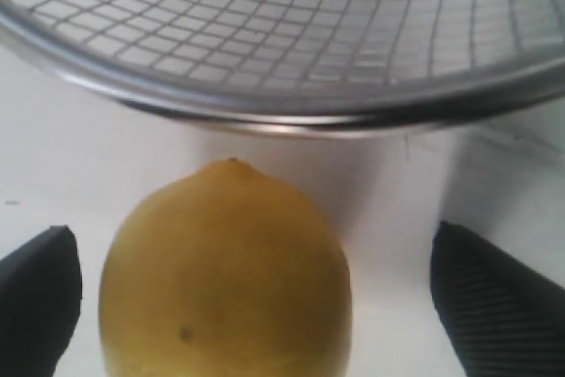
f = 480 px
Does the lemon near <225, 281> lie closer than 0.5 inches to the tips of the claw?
Nope.
